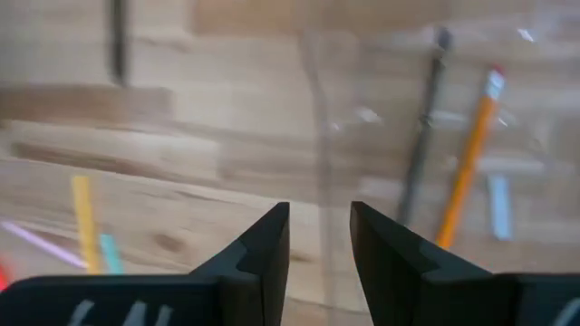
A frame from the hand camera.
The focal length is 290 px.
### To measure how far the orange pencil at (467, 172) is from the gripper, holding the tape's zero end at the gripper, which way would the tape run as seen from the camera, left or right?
right

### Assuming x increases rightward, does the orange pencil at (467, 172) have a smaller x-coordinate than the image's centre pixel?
no

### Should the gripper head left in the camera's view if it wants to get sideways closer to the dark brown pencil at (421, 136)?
no

